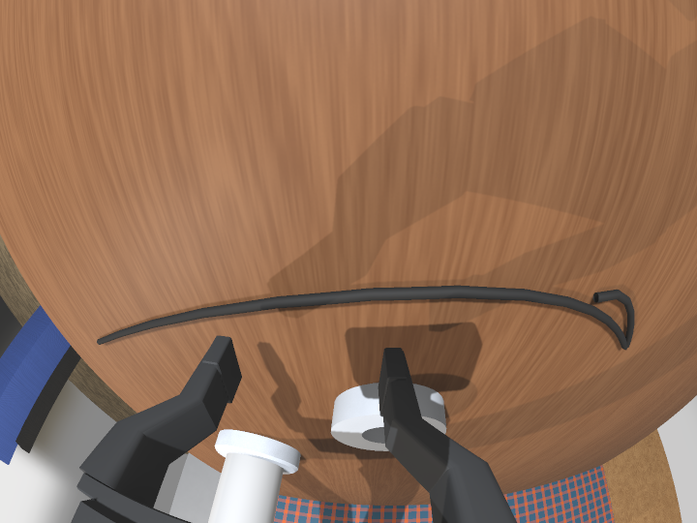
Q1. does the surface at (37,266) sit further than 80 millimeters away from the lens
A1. yes

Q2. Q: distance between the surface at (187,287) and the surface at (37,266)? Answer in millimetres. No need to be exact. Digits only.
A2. 163

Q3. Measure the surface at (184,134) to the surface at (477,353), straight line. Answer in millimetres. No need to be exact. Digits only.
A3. 151

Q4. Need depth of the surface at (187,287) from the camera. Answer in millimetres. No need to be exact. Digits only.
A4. 115

